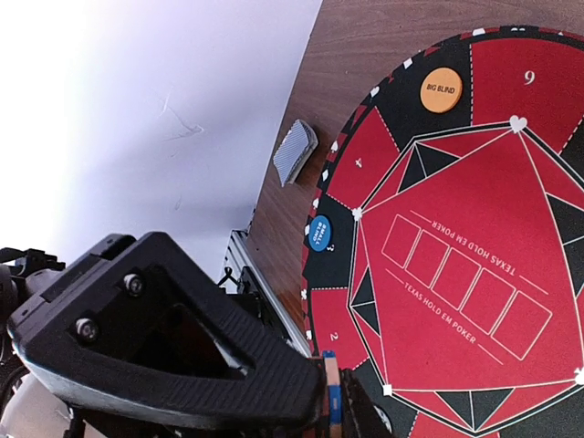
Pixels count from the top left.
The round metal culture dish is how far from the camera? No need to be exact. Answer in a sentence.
This photo doesn't show any round metal culture dish.

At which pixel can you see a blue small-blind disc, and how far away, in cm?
(x=319, y=233), 42 centimeters

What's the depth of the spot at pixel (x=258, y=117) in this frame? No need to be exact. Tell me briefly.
Looks like 60 centimeters.

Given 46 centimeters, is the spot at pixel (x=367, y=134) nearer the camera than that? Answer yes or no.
yes

